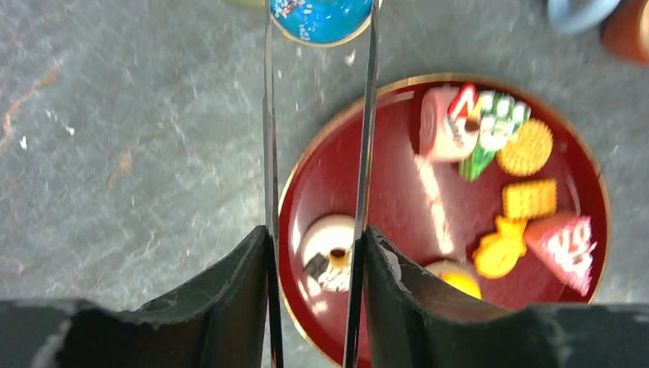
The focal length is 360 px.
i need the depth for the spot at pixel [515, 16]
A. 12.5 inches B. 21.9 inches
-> A. 12.5 inches
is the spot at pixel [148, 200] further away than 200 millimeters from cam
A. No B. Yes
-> B. Yes
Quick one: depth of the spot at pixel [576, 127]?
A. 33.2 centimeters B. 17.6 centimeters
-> A. 33.2 centimeters
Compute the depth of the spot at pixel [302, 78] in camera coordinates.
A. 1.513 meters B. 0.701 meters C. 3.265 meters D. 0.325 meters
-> D. 0.325 meters
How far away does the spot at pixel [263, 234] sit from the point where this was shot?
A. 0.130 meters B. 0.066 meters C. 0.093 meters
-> A. 0.130 meters
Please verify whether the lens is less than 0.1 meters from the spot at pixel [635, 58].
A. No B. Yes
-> A. No
